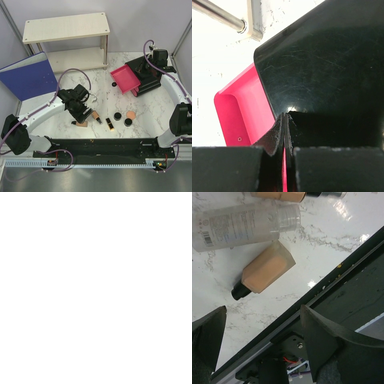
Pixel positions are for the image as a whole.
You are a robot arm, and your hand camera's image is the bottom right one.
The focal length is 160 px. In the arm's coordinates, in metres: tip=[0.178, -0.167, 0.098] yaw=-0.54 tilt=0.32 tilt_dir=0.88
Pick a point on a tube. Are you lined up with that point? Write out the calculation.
Tube: at (266, 271)
Where the gripper would land: (261, 277)
Gap right in the image ≈ 0.007 m
Gap up in the image ≈ 0.009 m
Image right, in the arm's axes = (cos(yaw), sin(yaw)) = (cos(-0.54), sin(-0.54)) = (0.858, -0.514)
Image up, in the arm's axes = (-sin(yaw), cos(yaw)) = (0.514, 0.858)
Move = gap right * image right + gap up * image up = 0.007 * (0.858, -0.514) + 0.009 * (0.514, 0.858) = (0.011, 0.004) m
Goal = tip + move = (0.178, -0.167) + (0.011, 0.004) = (0.189, -0.163) m
Length of the move = sqrt(0.011^2 + 0.004^2) = 0.012 m
Lined up (within 0.02 m)? 0.012 < 0.02, so yes
